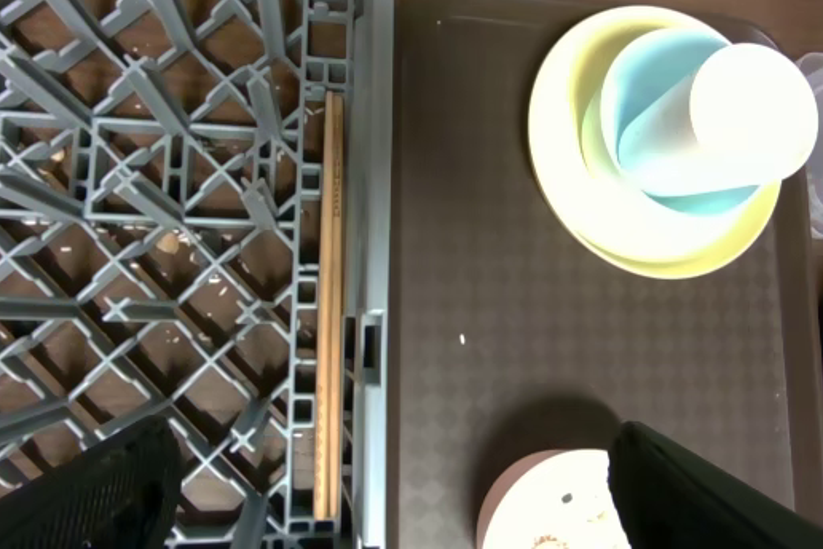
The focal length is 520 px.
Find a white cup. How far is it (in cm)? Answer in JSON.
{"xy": [721, 136], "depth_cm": 26.5}
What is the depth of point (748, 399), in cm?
34.9
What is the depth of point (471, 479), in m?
0.316
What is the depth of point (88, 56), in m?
0.301
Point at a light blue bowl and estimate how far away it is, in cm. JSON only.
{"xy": [665, 55], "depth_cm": 31.7}
